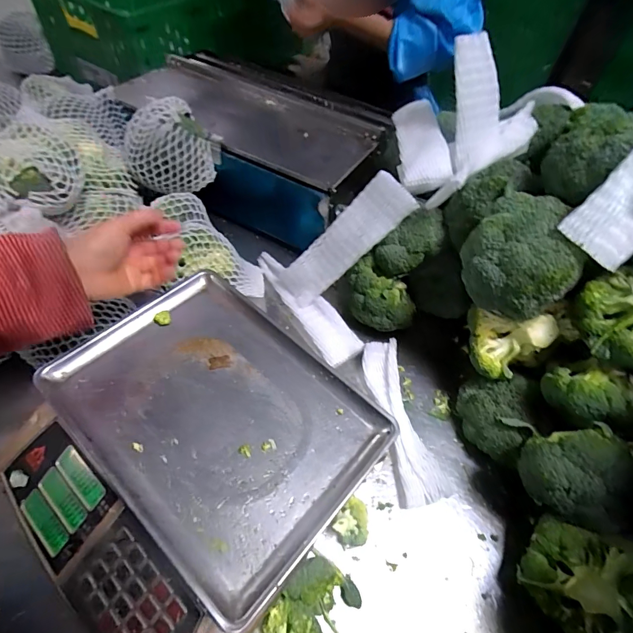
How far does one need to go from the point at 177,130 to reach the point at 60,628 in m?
0.64

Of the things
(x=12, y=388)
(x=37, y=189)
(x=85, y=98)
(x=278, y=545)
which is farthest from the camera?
(x=85, y=98)

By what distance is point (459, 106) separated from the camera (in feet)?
1.80

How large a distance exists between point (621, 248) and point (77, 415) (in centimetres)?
57.9

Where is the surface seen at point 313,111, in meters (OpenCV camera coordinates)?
(-0.007, -0.391, 0.737)

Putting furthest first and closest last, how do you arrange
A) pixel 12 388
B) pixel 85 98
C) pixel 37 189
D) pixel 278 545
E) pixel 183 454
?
pixel 85 98 > pixel 12 388 > pixel 37 189 > pixel 183 454 > pixel 278 545

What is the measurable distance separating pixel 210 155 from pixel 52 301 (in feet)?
1.28

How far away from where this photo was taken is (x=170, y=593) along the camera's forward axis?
35.6 centimetres

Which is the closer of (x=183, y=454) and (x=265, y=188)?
(x=183, y=454)

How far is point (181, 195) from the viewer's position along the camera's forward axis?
63.0 centimetres

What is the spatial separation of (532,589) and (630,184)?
0.42 meters

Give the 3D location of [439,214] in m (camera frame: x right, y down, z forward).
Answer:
(0.180, -0.149, 0.563)

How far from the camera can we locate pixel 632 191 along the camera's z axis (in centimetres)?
37.0

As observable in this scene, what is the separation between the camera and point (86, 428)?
40.7 cm

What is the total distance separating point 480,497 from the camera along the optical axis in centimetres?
50.4

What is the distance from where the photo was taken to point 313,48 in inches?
49.50

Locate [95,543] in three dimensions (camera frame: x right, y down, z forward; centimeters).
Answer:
(-22.4, 22.9, 39.0)

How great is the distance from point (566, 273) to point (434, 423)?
27.3 cm

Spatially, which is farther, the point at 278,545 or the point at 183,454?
the point at 183,454

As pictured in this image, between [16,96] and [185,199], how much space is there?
477 mm

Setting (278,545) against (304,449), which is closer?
(278,545)

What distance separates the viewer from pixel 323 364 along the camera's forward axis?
18.64 inches

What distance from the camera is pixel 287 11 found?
0.78 metres
